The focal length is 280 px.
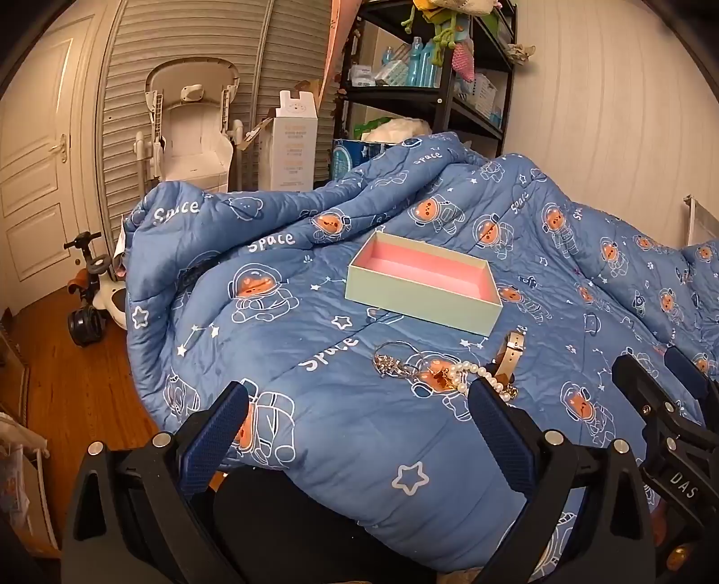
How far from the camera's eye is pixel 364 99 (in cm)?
88.1

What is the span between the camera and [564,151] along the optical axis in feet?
3.213

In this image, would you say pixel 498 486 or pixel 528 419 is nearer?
pixel 528 419

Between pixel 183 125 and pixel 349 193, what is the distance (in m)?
1.090

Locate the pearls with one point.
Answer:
(481, 375)

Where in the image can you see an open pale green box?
[422,287]

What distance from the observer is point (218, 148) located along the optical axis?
105.6 cm

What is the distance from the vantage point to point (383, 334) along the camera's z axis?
30.8 centimetres

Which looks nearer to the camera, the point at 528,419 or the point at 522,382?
the point at 528,419

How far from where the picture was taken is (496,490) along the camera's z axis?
15.3 cm

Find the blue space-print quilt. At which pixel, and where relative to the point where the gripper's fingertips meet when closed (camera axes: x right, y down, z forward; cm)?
(314,404), offset (-3.6, 4.8, 8.0)

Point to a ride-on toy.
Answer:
(94,292)

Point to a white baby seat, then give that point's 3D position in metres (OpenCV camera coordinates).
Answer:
(193, 130), at (-0.809, -0.841, 0.974)

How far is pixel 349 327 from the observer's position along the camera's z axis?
308 millimetres

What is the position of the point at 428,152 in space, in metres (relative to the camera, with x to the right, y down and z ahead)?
(0.164, -0.357, 0.569)

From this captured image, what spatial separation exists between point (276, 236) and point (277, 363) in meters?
0.230

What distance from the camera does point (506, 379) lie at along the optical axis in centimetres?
24.9

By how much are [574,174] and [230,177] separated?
1767 millimetres

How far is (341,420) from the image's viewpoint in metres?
0.202

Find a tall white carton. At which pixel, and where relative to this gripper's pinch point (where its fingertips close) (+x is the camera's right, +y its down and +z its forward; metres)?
(295, 139), offset (-0.161, -0.447, 0.465)

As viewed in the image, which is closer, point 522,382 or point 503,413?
point 503,413

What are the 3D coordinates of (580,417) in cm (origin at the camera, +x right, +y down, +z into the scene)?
(25.6, 13.2, 22.0)

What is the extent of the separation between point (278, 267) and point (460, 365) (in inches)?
10.33
